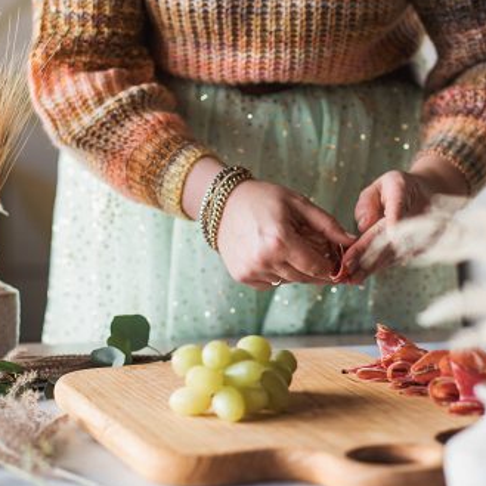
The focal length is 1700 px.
lens-to-wooden tray at (274, 446) distance: 1.10 m
the bunch of green grapes at (232, 378) depth (from camera): 1.16 m
distance camera to the green leaf sprig at (11, 371): 1.32 m
real distance the spot at pixel (374, 87) to the wooden tray at (274, 446): 0.78 m
depth at the spot at pixel (482, 222): 1.00 m
the spot at pixel (268, 45) distance from lens: 1.68 m
